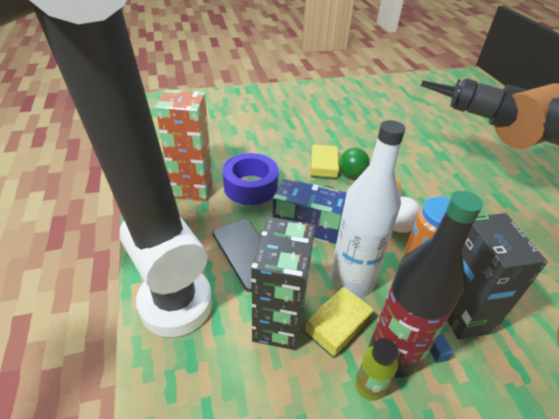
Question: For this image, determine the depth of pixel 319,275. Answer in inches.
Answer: 27.7

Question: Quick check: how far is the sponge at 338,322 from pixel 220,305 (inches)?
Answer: 7.4

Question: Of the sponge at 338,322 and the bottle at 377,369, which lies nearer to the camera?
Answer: bottle

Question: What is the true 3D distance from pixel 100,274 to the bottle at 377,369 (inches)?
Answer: 47.9

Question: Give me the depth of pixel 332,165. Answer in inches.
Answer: 35.0

